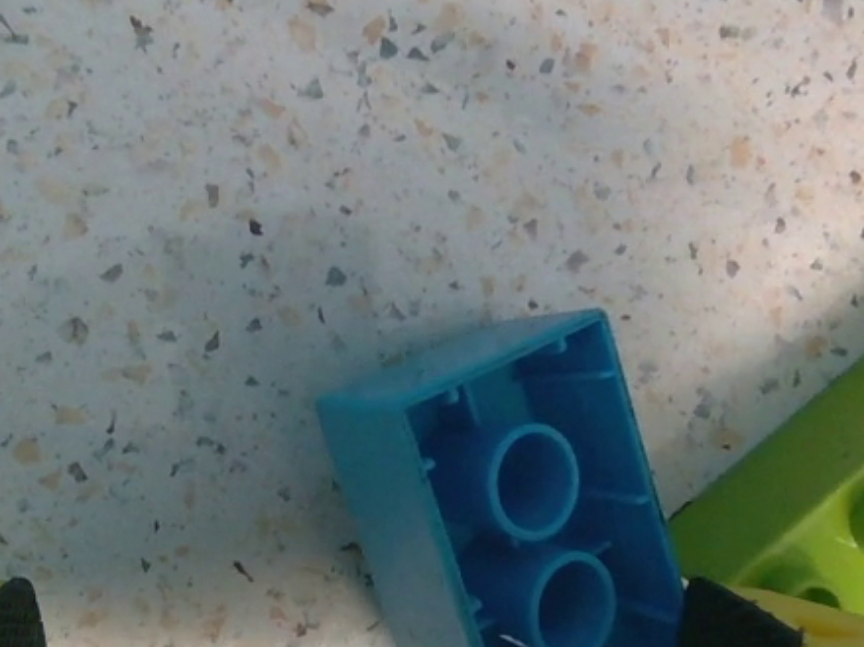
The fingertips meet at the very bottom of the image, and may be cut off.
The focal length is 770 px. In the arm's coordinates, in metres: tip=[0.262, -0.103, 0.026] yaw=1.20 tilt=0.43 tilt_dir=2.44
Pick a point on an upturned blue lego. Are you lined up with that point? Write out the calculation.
Upturned blue lego: at (528, 640)
Going straight down, the gripper lands at: (343, 574)
Error right in the image ≈ 0.019 m
Error up in the image ≈ -0.001 m
Image right, in the arm's axes = (cos(yaw), sin(yaw)) = (cos(1.20), sin(1.20)) = (0.362, 0.932)
Image up, in the arm's axes = (-sin(yaw), cos(yaw)) = (-0.932, 0.362)
Move = error right · image right + error up · image up = 0.019 · (0.362, 0.932) + (-0.001) · (-0.932, 0.362) = (0.008, 0.017) m
New position = tip + move = (0.262, -0.103) + (0.008, 0.017) = (0.270, -0.086) m
Length of the move = √(0.008² + 0.017²) = 0.019 m
Lined up (within 0.02 m)? 0.019 < 0.02, so yes
